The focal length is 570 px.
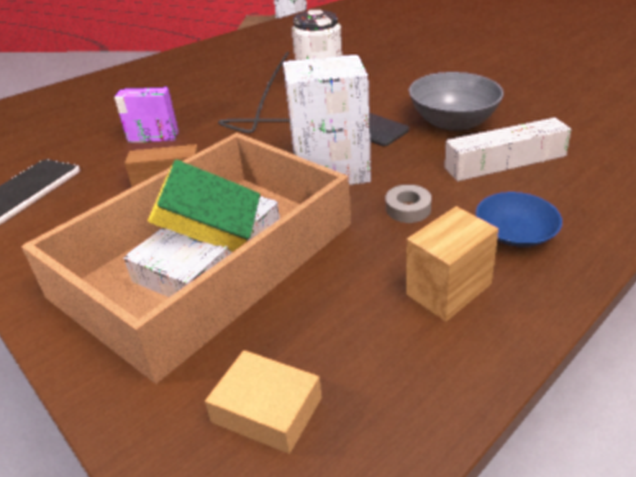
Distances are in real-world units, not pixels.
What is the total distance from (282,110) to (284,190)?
284 mm

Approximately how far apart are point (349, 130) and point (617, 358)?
4.424 feet

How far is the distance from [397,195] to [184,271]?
0.290m

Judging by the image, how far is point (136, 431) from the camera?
21.19 inches

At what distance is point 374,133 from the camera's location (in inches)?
35.92

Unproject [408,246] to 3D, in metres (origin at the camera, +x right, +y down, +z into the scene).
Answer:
(0.095, 0.008, 0.588)

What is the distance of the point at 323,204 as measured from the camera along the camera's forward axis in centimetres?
67.8

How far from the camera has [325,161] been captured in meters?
0.786

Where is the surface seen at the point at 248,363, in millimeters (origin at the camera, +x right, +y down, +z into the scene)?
(-62, 112, 543)

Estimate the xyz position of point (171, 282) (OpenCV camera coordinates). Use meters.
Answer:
(-0.156, 0.045, 0.640)

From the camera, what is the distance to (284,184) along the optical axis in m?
0.781

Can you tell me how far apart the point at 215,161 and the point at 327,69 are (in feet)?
0.646

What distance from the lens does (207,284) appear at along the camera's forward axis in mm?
577

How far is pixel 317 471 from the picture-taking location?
1.608 ft

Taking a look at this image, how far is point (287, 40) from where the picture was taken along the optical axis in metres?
1.314

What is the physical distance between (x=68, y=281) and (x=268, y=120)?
489 millimetres

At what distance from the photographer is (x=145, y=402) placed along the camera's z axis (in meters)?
0.561

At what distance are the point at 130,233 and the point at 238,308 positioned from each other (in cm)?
19.2
